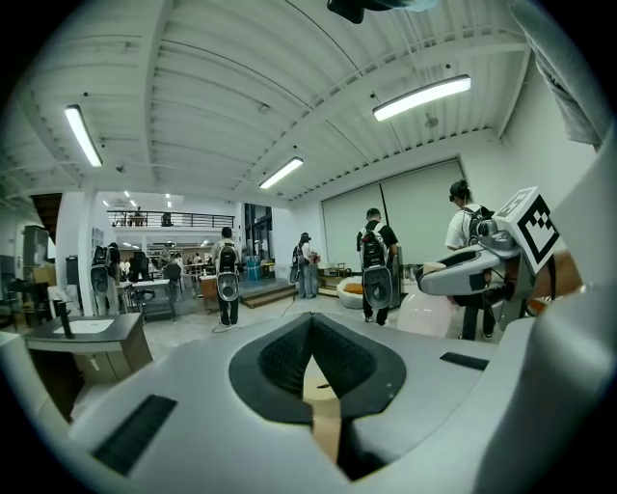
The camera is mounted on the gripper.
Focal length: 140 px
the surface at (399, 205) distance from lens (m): 2.91
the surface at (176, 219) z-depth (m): 4.35
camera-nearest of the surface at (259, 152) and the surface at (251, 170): surface at (259, 152)
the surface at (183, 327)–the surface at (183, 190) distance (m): 2.95
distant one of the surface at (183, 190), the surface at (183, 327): surface at (183, 190)
